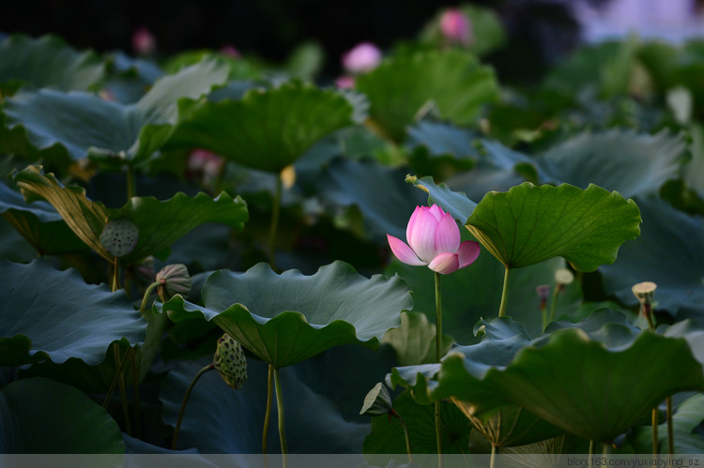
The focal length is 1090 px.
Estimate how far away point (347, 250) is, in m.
3.101
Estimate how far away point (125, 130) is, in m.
2.488
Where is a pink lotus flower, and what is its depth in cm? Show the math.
Location: (434, 242)
Edge pixels: (387, 234), (478, 255)
Apparent size = √((478 − 387)² + (255 − 234)²) = 93 px
Physical size ≈ 15.0 cm
Depth = focal length × physical size / apparent size = 1090 × 15.0 / 93 = 175.8 cm
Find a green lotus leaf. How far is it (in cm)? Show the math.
Location: (298, 309)
Edge pixels: (157, 310), (410, 307)
Apparent size = √((410 − 157)² + (310 − 307)²) = 253 px
Physical size ≈ 43.0 cm
Depth = focal length × physical size / apparent size = 1090 × 43.0 / 253 = 185.3 cm
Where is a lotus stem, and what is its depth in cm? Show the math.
Location: (274, 221)
Edge pixels: (271, 268), (279, 174)
Apparent size = √((279 − 271)² + (268 − 174)²) = 94 px
Physical size ≈ 23.4 cm
Depth = focal length × physical size / apparent size = 1090 × 23.4 / 94 = 271.3 cm
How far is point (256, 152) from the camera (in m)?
2.593
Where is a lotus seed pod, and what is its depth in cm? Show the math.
Location: (230, 361)
Edge pixels: (223, 335), (237, 389)
Apparent size = √((237 − 223)² + (389 − 335)²) = 56 px
Physical size ≈ 9.2 cm
Depth = focal length × physical size / apparent size = 1090 × 9.2 / 56 = 179.1 cm
